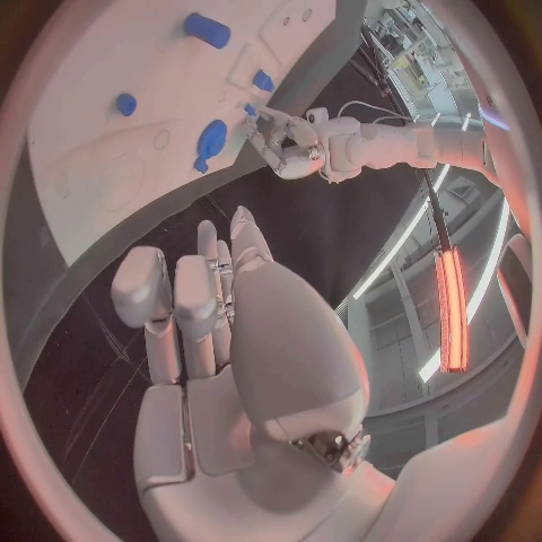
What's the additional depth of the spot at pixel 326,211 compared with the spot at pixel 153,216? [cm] 72.3
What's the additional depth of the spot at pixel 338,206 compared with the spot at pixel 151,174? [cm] 75.6
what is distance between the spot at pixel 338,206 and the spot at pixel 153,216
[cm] 100.6
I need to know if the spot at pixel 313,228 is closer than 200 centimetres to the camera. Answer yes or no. yes
